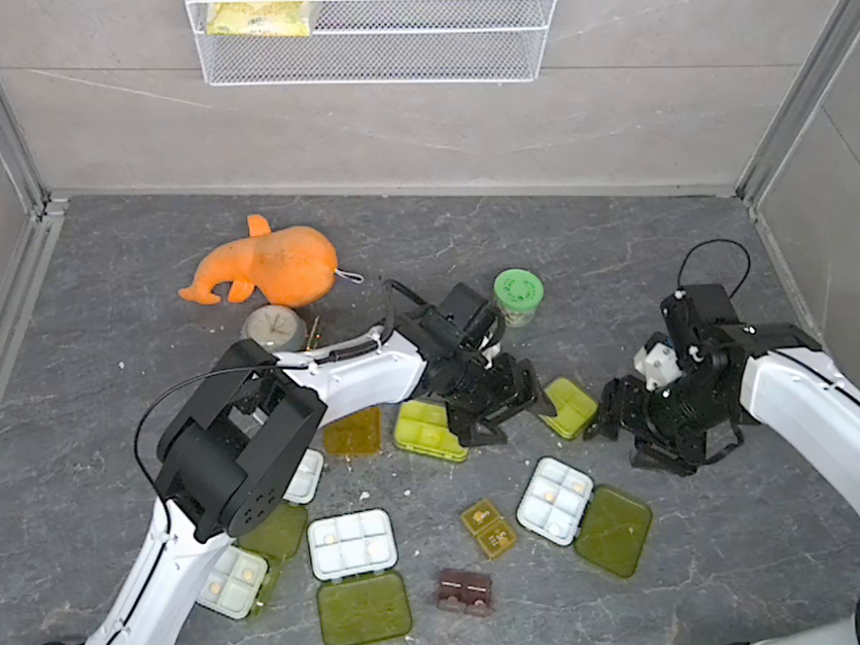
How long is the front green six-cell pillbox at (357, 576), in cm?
14.0
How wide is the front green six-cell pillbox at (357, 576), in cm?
9.3
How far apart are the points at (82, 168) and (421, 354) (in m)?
0.76
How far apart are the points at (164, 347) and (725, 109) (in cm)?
90.8
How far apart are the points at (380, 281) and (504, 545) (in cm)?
41.5
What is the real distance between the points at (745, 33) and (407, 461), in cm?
75.1
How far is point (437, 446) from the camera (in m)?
0.94
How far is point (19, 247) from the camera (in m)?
1.24
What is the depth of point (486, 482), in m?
0.92
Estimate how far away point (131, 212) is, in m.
1.22
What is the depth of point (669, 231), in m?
1.19
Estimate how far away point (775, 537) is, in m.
0.88
